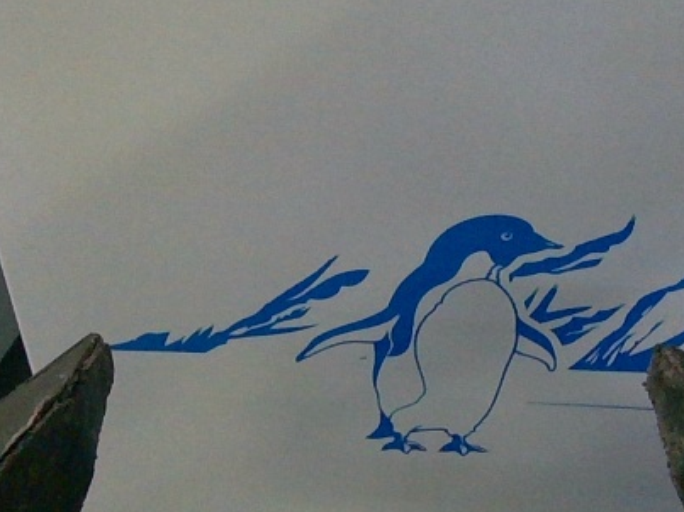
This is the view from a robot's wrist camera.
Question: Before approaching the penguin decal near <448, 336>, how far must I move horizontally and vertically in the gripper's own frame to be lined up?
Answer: right by 4.4 cm / down by 10.7 cm

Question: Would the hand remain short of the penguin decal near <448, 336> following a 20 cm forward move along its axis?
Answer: no

